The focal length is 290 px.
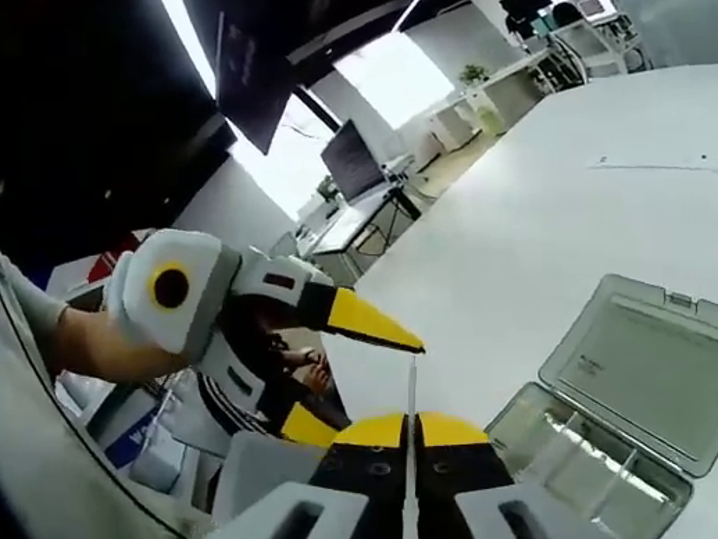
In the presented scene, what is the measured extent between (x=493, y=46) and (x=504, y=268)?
5.935 metres

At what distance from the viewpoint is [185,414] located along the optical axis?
34.06 inches

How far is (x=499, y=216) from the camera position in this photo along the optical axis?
49.7cm

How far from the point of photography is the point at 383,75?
4025 millimetres

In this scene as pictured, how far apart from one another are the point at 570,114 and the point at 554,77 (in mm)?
3665

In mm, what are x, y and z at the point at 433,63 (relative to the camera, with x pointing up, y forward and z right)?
(3589, 4032, 1144)

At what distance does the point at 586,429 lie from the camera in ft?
0.463

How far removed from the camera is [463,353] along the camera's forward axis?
33.0 cm

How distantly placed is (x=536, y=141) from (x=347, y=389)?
2.420ft

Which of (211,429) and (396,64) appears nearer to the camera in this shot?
(211,429)

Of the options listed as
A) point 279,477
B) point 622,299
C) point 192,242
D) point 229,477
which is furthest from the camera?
point 279,477

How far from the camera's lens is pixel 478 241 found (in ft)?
1.610

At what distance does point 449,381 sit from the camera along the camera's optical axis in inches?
12.36

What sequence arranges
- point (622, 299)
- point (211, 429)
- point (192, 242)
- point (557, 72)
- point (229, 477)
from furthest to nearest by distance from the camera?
point (557, 72), point (211, 429), point (229, 477), point (622, 299), point (192, 242)

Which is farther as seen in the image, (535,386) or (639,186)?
(639,186)

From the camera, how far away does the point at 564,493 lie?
0.415 ft

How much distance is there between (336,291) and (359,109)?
184.78 inches

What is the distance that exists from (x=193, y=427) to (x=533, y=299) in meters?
1.089

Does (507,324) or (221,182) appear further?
(221,182)

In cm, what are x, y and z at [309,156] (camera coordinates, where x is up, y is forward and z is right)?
(159.4, 390.5, -73.8)

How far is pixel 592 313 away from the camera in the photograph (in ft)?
0.621

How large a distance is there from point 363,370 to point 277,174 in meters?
3.947

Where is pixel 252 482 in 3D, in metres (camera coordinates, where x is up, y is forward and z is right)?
(-0.224, 0.239, -0.125)
